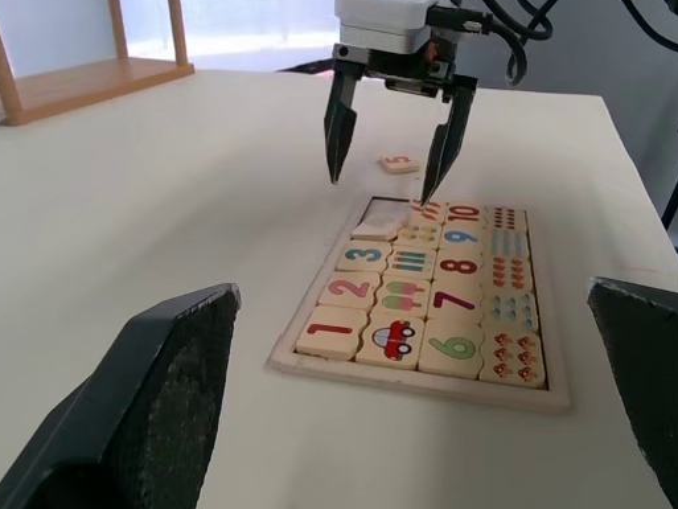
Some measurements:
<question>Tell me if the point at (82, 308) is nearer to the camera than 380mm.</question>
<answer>yep</answer>
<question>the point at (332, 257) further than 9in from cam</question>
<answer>yep</answer>
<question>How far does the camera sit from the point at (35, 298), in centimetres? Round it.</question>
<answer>around 28cm</answer>
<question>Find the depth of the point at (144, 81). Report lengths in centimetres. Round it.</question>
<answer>around 72cm</answer>
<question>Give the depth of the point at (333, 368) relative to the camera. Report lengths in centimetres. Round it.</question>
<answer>around 23cm</answer>
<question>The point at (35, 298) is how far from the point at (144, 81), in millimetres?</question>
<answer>around 517mm</answer>
